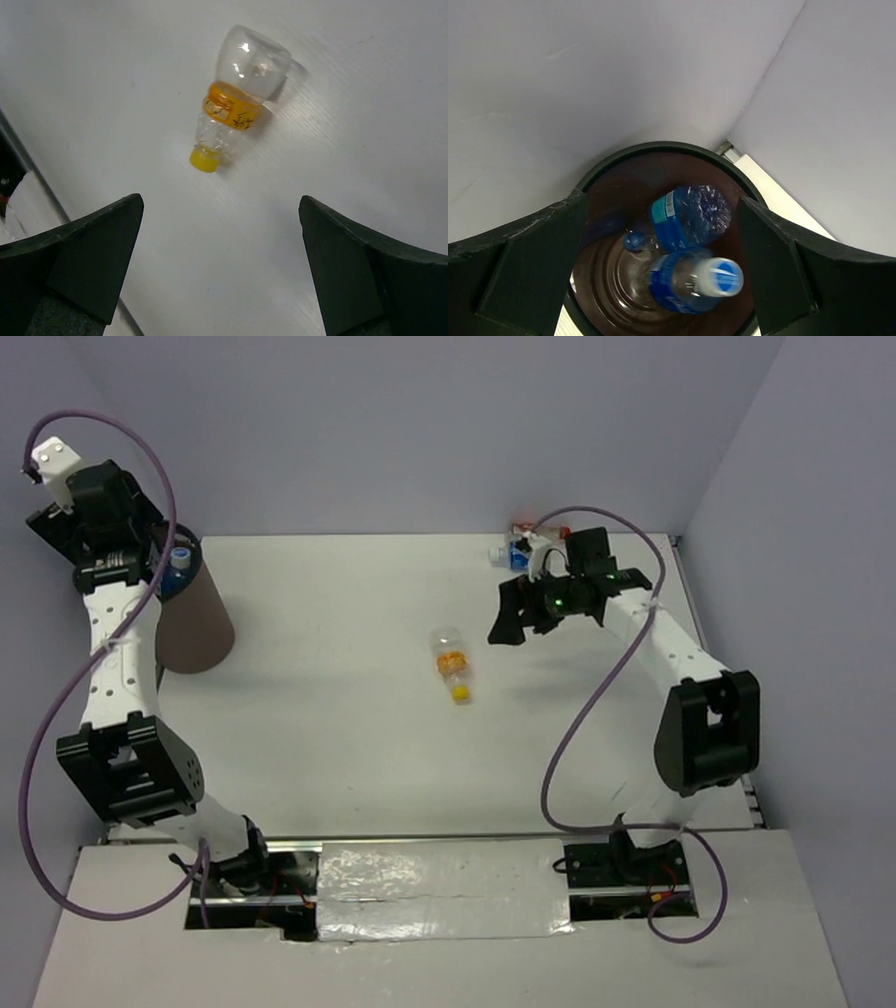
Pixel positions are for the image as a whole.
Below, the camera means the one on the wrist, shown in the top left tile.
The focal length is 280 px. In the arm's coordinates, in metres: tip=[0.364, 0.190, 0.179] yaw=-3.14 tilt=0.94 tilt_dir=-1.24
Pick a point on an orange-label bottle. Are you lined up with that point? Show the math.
Orange-label bottle: at (237, 105)
Spot straight below the gripper: (283, 184)
Gap right in the image ≈ -0.033 m
Gap up in the image ≈ 0.076 m
Image right, in the arm's axes = (cos(yaw), sin(yaw)) = (cos(-3.14), sin(-3.14)) = (-1.000, -0.002)
Image up, in the arm's axes = (-sin(yaw), cos(yaw)) = (0.002, -1.000)
Move = gap right * image right + gap up * image up = -0.033 * (-1.000, -0.002) + 0.076 * (0.002, -1.000) = (0.033, -0.076) m
New position = tip + move = (0.364, 0.190) + (0.033, -0.076) = (0.397, 0.114) m
Distance to move = sqrt(0.033^2 + (-0.076)^2) = 0.083 m
Lined up (within 0.02 m)? 0.083 >= 0.02, so no
